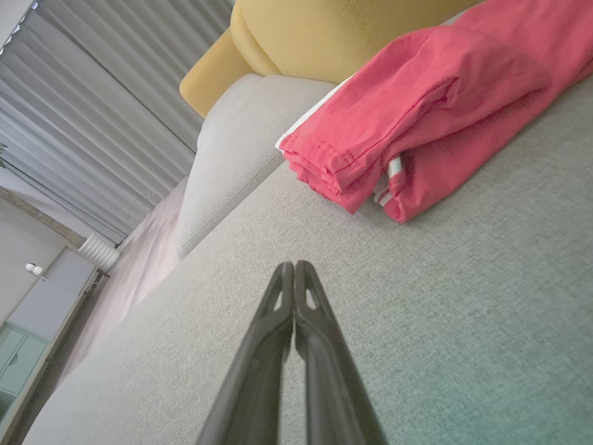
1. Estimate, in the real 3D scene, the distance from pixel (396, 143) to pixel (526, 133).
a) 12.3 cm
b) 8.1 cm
b
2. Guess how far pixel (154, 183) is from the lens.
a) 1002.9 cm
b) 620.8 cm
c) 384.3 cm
c
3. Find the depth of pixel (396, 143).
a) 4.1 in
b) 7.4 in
b
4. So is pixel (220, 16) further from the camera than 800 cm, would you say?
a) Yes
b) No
b
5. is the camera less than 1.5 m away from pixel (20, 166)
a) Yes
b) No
b
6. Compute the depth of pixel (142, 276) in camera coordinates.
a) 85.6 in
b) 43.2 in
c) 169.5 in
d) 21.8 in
a
